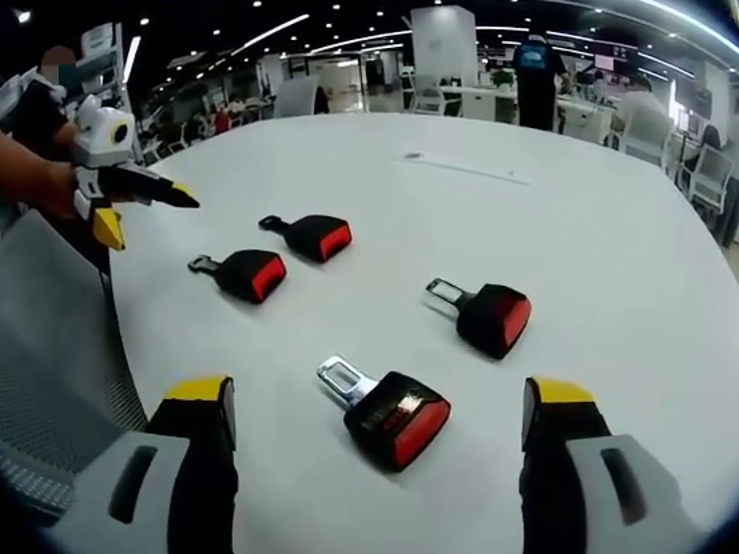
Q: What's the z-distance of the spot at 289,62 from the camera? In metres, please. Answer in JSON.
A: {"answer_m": 5.05}
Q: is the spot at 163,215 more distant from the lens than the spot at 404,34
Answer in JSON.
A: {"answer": false}
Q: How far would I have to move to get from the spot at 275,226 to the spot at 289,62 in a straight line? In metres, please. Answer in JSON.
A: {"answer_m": 7.06}
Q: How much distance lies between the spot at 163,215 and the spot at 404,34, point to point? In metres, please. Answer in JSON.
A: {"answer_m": 6.61}
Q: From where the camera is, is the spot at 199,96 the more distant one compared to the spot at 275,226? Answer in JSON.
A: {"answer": true}
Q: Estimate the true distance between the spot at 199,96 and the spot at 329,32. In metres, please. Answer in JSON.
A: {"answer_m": 3.33}
